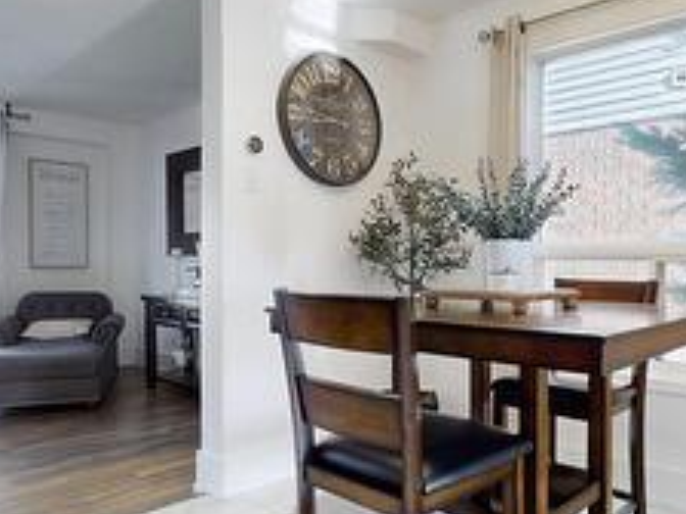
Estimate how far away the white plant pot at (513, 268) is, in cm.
183.6
